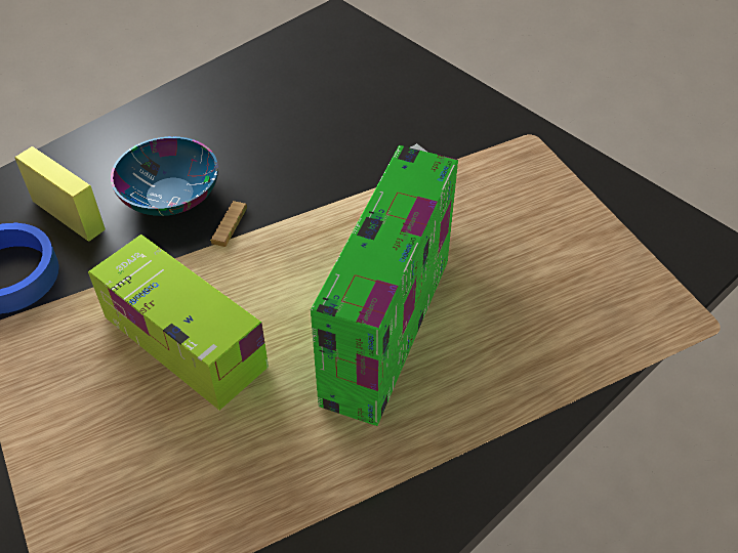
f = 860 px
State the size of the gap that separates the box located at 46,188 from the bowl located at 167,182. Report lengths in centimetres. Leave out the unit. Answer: 2.2
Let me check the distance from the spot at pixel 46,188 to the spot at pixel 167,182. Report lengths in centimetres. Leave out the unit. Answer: 12.1
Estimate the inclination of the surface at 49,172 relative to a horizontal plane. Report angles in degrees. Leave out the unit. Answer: 1
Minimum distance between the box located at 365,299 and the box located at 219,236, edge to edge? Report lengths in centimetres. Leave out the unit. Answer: 15.5
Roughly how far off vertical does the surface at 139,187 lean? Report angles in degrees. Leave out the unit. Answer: 59
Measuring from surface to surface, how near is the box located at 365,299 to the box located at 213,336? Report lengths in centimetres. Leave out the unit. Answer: 5.6
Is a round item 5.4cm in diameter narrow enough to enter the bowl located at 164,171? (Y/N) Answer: Y
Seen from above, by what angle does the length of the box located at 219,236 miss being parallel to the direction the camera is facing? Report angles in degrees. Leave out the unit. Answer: 16
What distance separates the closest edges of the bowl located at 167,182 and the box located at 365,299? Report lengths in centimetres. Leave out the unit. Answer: 18.9
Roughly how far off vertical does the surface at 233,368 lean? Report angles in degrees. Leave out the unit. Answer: 0
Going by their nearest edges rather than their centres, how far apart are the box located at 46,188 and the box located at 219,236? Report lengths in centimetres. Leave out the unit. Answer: 11.0
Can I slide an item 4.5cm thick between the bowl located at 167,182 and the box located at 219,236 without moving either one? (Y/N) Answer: N
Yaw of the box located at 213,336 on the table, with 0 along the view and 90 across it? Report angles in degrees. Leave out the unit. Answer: 50
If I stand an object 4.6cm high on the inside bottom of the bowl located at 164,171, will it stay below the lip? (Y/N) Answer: N
